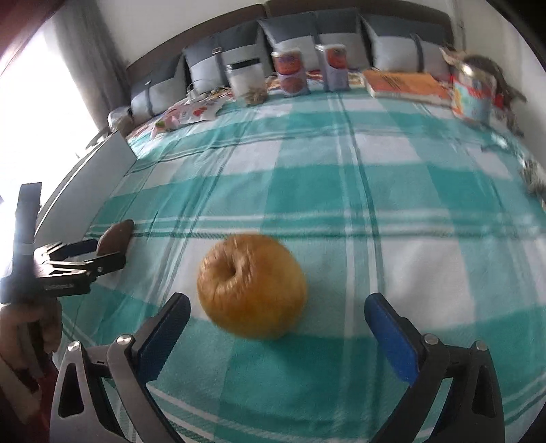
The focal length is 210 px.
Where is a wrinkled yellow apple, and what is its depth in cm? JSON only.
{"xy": [251, 283], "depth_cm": 10.0}
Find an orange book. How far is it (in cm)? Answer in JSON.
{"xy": [416, 87], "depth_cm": 30.5}
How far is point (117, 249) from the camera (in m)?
0.199
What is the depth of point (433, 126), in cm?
23.6
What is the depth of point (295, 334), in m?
0.125
